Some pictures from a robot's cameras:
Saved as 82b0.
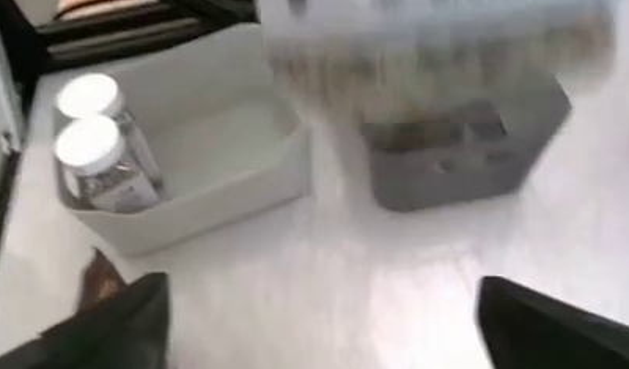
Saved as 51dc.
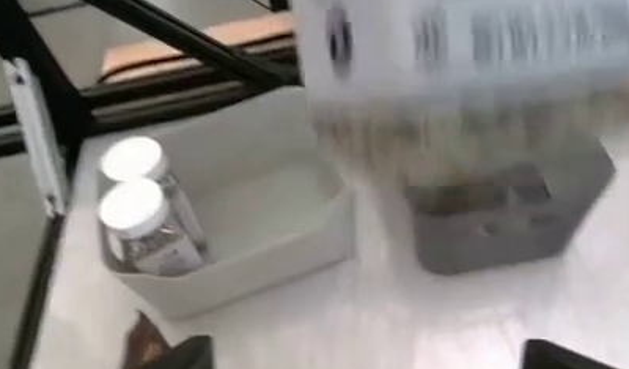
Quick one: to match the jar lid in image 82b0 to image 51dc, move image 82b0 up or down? Down
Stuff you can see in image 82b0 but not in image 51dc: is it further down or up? Down
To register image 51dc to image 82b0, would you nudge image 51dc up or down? Up
